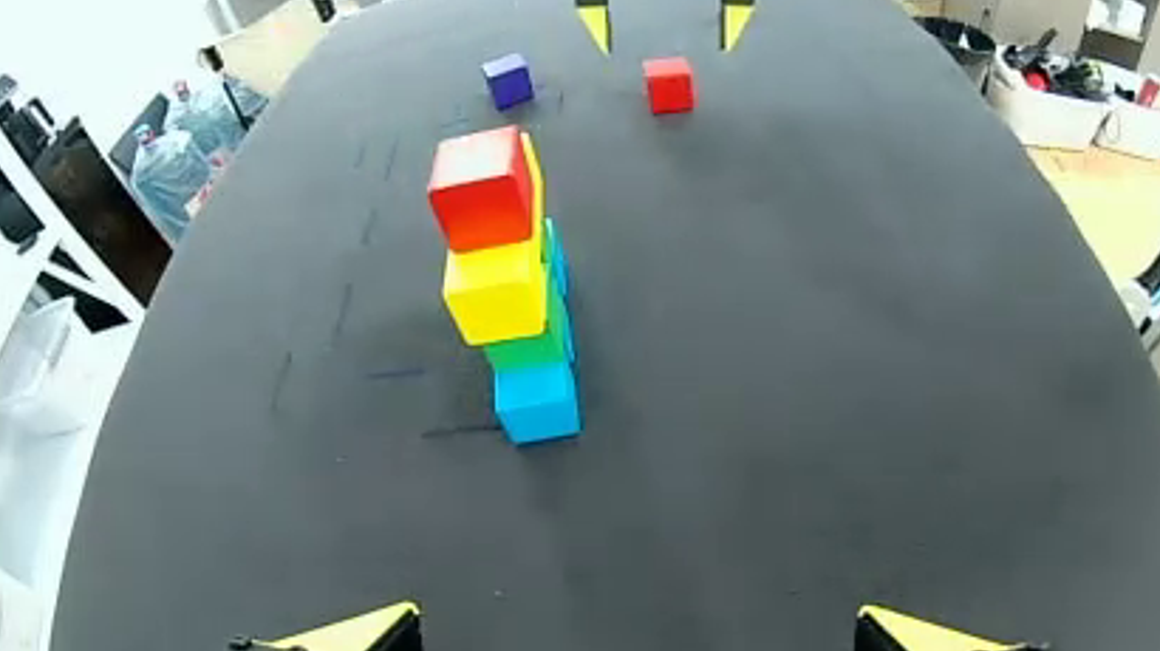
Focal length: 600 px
How far does the blue cube @ (536, 397) sit from the red cube @ (479, 188)? Give it in cm. Number only. 9.1
How wide is the blue cube @ (536, 397) where the fingers would close on it? Give it in cm. Number only. 3.4
Which one is closer up, the red cube @ (479, 188) or the blue cube @ (536, 397)? red cube
The yellow cube @ (499, 292) — depth? Give it in cm. Number only. 19.7
